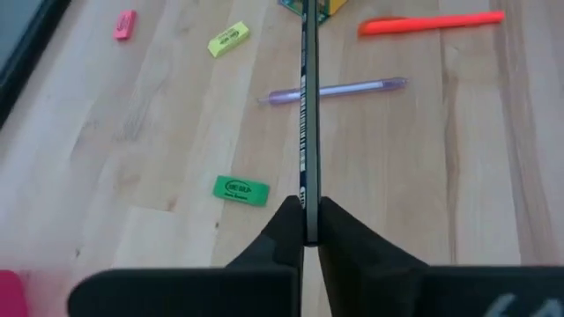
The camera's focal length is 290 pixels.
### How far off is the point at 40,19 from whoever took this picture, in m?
0.376 meters

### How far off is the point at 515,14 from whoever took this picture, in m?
0.276 meters

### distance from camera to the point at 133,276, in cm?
3.6 centimeters

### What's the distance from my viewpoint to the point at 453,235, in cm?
21.6 centimeters

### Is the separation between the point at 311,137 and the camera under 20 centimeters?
Yes

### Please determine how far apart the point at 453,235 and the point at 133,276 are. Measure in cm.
23.7 centimeters

